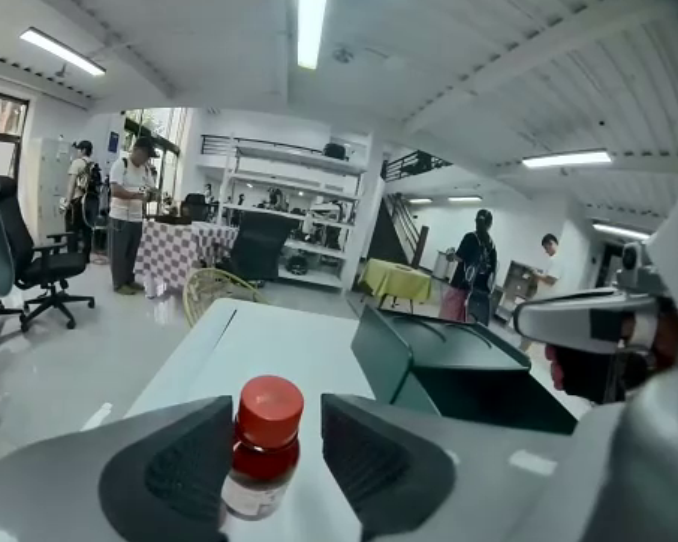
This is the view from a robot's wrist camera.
Okay, how far behind pixel x=415, y=360 does pixel x=343, y=258 sit?
A. 1.89 m B. 6.88 m C. 3.60 m
Answer: C
the depth at pixel x=391, y=114?
A. 3.38 m B. 1.68 m C. 0.83 m D. 6.81 m
Answer: A
What's the depth of pixel x=99, y=319 in this frame?
A. 1.14 m B. 2.38 m
Answer: A
distance camera pixel x=376, y=92
A. 2.82 m B. 4.54 m
Answer: A
How far is it from pixel x=415, y=360 over to pixel x=133, y=196?
A. 5.20 m B. 11.41 m C. 25.01 m D. 2.37 m
Answer: D
Quick one: pixel x=297, y=348 nearer the lens than pixel x=133, y=196?
A. Yes B. No
Answer: A
Work out how far pixel x=376, y=92 is from pixel x=297, y=348.
A. 3.66 m B. 7.13 m
Answer: A
